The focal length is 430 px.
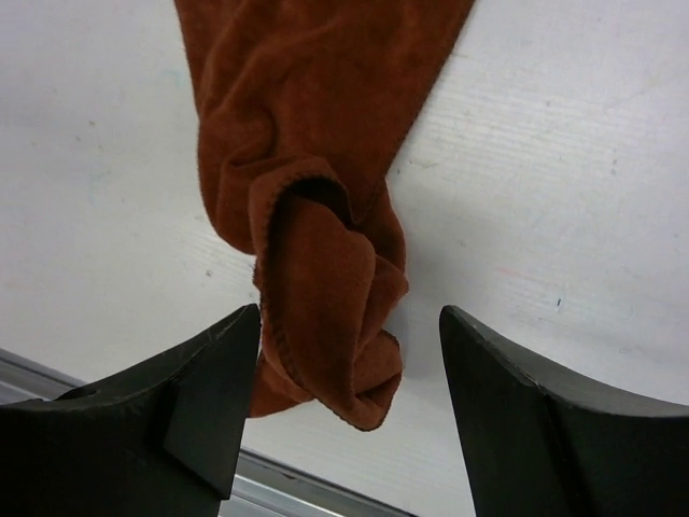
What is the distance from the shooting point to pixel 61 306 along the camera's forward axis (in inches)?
11.99

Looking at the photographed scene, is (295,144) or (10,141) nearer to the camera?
(295,144)

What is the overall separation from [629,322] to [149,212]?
0.952 feet

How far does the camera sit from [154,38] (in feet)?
0.820

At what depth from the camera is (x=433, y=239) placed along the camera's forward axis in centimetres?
23.6

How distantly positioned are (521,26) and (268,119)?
13.7 centimetres

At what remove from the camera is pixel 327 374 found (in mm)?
178

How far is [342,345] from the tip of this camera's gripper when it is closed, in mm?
34

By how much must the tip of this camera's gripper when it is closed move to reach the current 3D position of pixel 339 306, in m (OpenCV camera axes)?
(-0.004, 0.000, 0.031)

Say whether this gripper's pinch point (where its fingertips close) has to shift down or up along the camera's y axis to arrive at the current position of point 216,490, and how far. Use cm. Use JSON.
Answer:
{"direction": "down", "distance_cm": 3.7}

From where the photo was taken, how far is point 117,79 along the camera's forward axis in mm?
260

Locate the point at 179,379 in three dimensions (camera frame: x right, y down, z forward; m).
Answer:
(-0.034, 0.022, 0.082)

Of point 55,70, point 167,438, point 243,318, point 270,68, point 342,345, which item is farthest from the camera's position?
point 55,70

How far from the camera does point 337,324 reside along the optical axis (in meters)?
0.180

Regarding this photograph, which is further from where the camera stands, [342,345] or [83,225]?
[83,225]

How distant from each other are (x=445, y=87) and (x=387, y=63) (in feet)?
0.108

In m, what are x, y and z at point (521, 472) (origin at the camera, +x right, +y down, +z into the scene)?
(0.031, 0.038, 0.077)

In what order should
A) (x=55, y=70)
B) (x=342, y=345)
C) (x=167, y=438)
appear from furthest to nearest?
(x=55, y=70) > (x=342, y=345) > (x=167, y=438)

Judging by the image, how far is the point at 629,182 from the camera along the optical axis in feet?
0.685

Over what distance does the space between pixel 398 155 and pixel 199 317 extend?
0.542ft

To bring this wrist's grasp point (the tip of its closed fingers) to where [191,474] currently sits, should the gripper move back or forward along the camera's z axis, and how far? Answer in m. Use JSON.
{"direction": "back", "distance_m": 0.063}

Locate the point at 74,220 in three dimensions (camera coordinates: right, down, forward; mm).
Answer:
(-191, -31, 288)

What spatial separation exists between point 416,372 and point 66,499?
0.215 metres

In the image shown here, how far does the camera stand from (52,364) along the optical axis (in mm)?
317

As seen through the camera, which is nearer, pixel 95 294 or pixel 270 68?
pixel 270 68

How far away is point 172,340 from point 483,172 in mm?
227

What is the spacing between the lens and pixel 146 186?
0.270 meters
